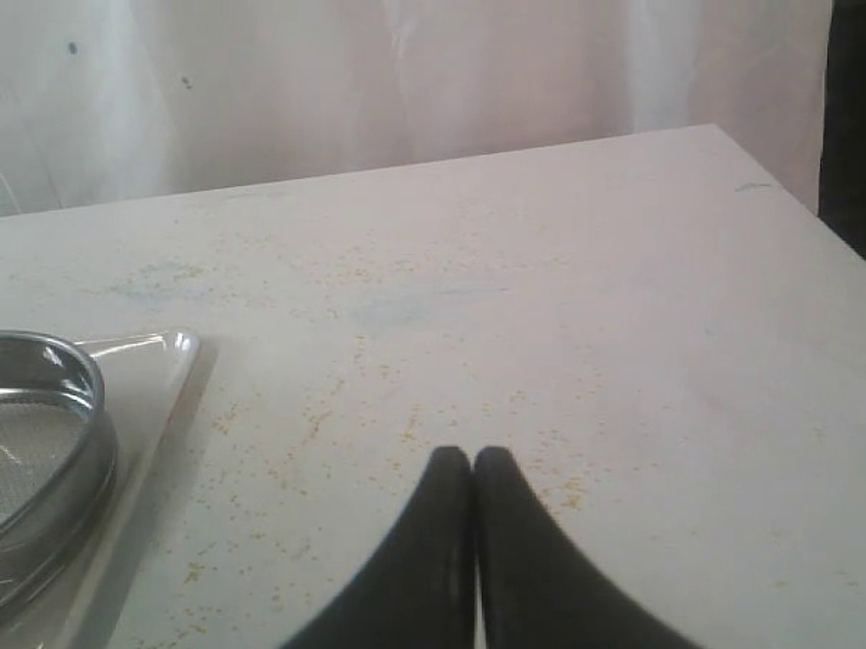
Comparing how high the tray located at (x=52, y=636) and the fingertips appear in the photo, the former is lower.
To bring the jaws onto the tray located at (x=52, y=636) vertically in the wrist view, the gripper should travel 15.2 cm down.
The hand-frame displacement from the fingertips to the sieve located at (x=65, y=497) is 16.3 cm to the left, 10.2 cm down and 15.3 cm forward.
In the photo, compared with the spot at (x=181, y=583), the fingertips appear higher.
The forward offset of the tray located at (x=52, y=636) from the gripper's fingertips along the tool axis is 12.8 cm.
